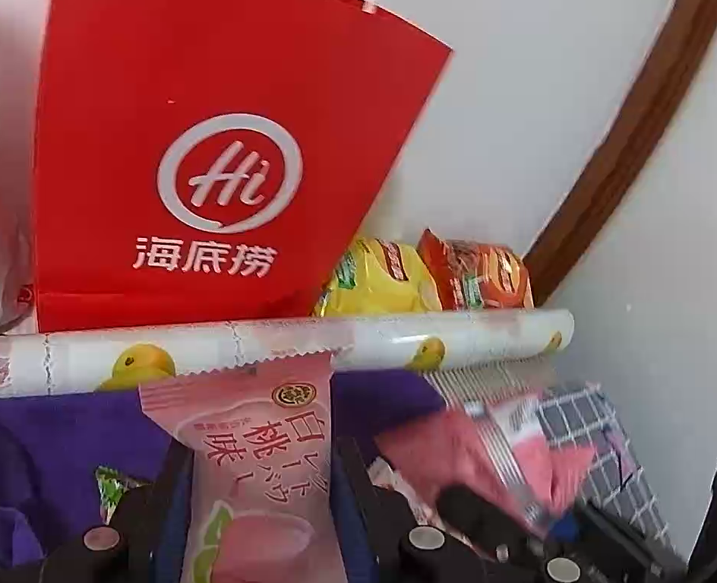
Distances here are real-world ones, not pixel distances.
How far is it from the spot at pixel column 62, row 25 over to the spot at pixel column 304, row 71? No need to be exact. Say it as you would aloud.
one hundred twenty-four millimetres
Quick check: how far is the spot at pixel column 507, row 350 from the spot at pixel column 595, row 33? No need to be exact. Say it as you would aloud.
four hundred eleven millimetres
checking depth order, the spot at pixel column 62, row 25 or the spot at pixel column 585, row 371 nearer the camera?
the spot at pixel column 62, row 25
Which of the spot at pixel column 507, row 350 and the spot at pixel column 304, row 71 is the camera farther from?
the spot at pixel column 507, row 350
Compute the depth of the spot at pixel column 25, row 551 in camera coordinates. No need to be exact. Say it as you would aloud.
one hundred sixty-two millimetres
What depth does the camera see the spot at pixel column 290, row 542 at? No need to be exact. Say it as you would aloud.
ninety-six millimetres
